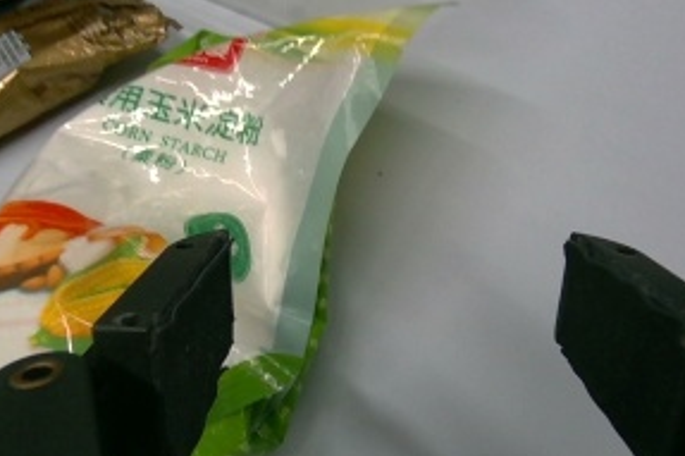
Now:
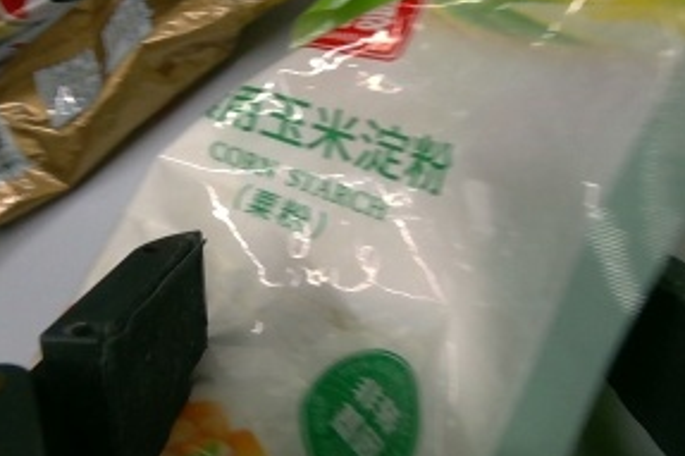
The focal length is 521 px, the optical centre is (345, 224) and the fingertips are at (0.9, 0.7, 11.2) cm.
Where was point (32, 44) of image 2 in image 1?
out of view
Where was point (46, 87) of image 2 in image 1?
out of view
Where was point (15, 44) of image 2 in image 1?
out of view
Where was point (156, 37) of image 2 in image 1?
[35, 64]
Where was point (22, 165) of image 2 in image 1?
out of view
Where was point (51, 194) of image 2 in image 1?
out of view
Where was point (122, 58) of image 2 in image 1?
[1, 78]
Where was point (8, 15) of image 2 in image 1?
out of view
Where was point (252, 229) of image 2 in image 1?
[136, 169]
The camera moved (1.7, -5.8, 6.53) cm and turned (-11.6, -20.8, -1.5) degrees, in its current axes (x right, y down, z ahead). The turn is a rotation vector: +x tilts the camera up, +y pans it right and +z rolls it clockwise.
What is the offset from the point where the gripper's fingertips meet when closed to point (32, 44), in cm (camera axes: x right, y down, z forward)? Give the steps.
In image 1: out of view, so can't triangulate
Depth by eye ≈ 21.4 cm
Right of the camera ≈ -13.0 cm
Down from the camera ≈ -7.5 cm
Offset = (right, down, depth) − fingertips = (-13.0, -7.5, 21.4) − (0.9, 0.7, 11.2) = (-13.9, -8.2, 10.2) cm
Between the fingers? no
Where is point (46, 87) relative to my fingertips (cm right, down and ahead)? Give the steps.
In image 1: out of view, so can't triangulate
Depth by eye ≈ 19.5 cm
Right of the camera = (x − centre x) × depth ÷ focal length = (46 − 345) × 19.5 ÷ 521 = -11.2 cm
Down from the camera = (y − centre y) × depth ÷ focal length = (87 − 224) × 19.5 ÷ 521 = -5.1 cm
Offset = (right, down, depth) − fingertips = (-11.2, -5.1, 19.5) − (0.9, 0.7, 11.2) = (-12.1, -5.8, 8.3) cm
Between the fingers? no
